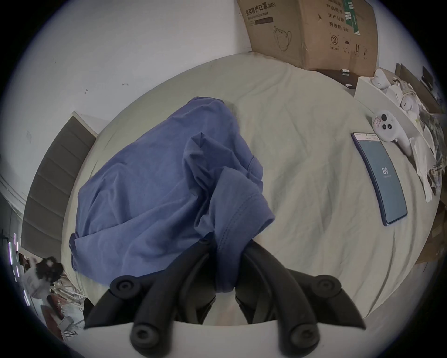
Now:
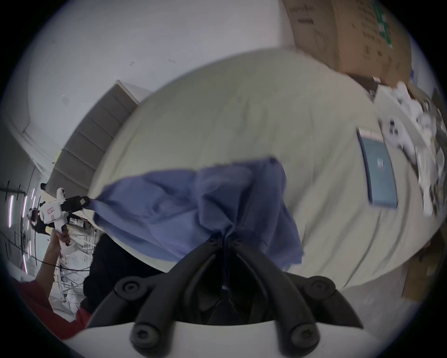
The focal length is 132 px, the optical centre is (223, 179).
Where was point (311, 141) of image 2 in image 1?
[309, 176]
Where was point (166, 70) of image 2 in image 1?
[121, 96]
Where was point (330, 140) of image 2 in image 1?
[331, 168]
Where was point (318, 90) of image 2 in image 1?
[296, 98]
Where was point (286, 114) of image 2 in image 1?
[267, 139]
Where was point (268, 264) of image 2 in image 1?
on the gripper
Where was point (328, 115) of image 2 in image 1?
[318, 131]
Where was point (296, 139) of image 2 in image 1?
[289, 178]
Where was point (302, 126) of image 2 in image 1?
[293, 154]
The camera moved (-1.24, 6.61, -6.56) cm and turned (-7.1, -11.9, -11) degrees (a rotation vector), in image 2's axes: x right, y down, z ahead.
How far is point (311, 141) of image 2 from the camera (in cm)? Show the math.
Same point in image 1: (309, 176)
Lens distortion: too large to triangulate
Depth by eye: about 18.2 cm
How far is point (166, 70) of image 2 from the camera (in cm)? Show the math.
Same point in image 1: (121, 96)
Lens distortion: too large to triangulate
Depth by eye: about 79.3 cm
